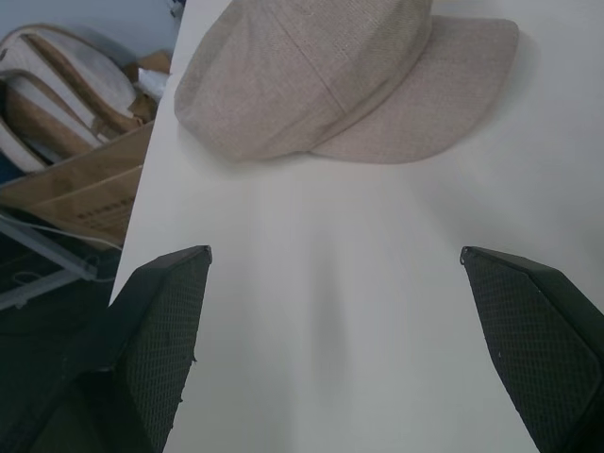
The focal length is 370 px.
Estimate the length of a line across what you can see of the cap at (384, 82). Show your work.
Actual size ~ 23.3 cm
Endpoints: (180, 82), (504, 82)
Size in pixels = 504 - 180 = 324 px
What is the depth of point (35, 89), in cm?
73.9
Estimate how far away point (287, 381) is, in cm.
20.1
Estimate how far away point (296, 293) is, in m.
0.226
